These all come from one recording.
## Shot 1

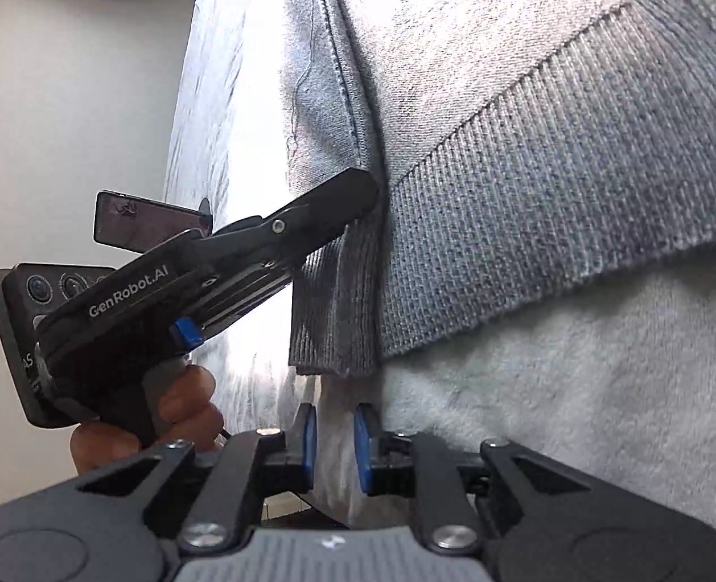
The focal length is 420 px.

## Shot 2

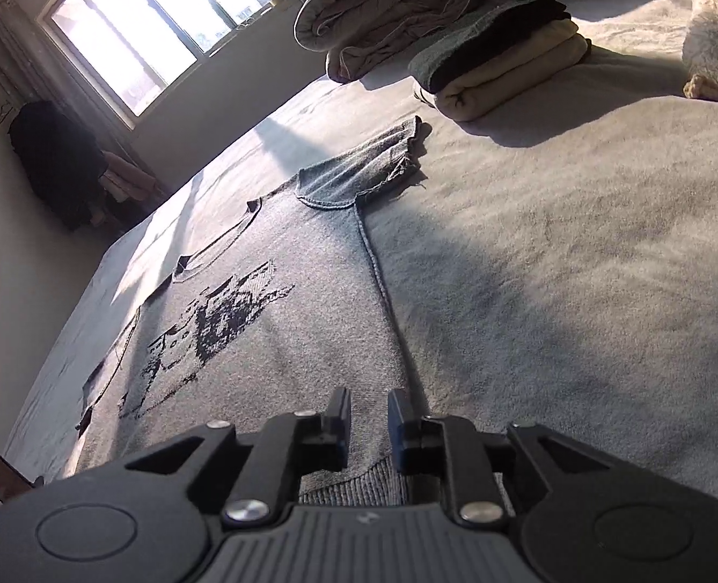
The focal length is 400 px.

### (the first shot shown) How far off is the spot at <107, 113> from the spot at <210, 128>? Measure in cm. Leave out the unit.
162

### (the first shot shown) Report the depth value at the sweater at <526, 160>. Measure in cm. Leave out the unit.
10

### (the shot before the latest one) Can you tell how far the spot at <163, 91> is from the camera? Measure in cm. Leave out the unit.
182

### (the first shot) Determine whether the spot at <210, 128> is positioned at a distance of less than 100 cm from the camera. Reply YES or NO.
YES

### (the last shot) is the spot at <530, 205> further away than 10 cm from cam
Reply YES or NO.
YES

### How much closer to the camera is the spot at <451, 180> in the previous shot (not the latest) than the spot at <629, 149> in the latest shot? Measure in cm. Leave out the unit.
8

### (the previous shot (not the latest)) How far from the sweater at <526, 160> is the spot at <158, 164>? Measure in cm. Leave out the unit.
199

